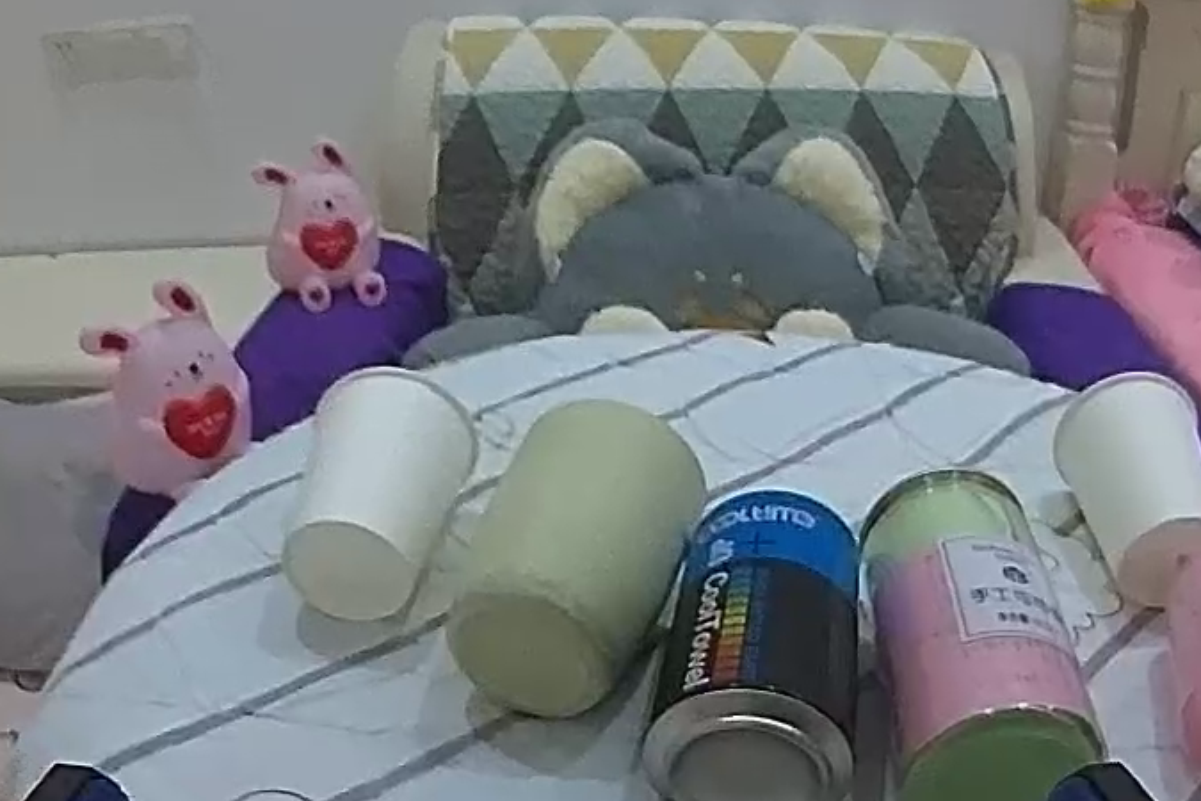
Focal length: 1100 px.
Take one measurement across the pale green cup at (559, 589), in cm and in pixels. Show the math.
Actual size ~ 12.1 cm
Opposite edges: (510, 711), (633, 406)
Apparent size = sqrt((633 - 510)**2 + (711 - 406)**2) = 329 px
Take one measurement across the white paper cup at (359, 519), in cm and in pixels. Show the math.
Actual size ~ 10.5 cm
Opposite edges: (319, 613), (423, 375)
Apparent size = sqrt((423 - 319)**2 + (613 - 375)**2) = 260 px
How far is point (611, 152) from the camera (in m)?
1.094
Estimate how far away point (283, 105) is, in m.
1.366
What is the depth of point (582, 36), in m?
1.204
